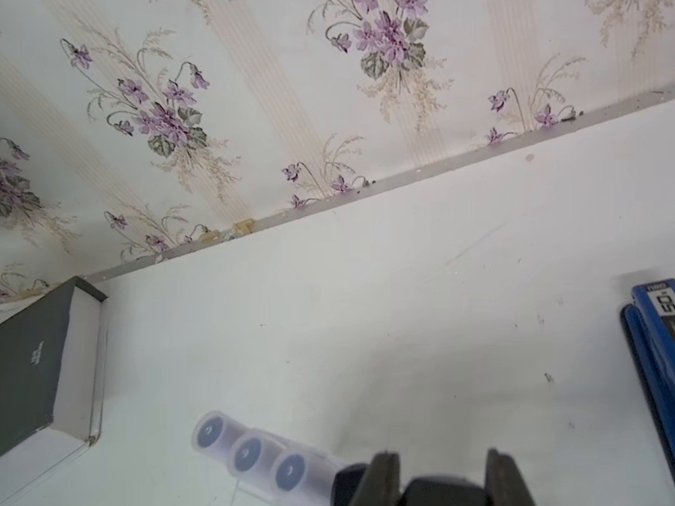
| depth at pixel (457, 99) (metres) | 0.405 |
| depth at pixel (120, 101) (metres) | 0.458 |
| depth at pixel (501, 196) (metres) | 0.353 |
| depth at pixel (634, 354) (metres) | 0.227 |
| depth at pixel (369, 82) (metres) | 0.408 |
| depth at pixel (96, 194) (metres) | 0.538 |
